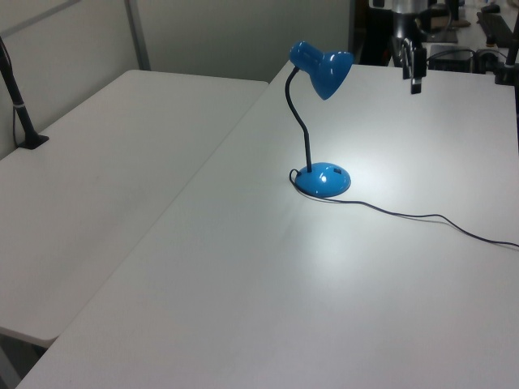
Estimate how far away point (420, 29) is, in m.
1.000
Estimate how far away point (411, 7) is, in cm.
97.0
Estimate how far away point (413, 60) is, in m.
1.006
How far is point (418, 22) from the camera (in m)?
0.991
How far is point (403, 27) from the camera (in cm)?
100.4
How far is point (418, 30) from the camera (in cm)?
100.0
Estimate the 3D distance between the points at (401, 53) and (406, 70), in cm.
5.4
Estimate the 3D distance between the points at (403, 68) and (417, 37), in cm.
12.3
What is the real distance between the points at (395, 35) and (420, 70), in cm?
9.0
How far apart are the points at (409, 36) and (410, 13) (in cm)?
4.4
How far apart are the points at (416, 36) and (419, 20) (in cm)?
3.2
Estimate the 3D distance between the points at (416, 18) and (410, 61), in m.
0.088
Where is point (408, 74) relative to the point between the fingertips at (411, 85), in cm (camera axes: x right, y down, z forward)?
0.1, -3.1, 2.9
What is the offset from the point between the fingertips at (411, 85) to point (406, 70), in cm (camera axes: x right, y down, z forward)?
-0.4, -4.0, 2.2
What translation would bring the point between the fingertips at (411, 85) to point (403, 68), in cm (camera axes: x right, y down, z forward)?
-1.2, -4.3, 2.0
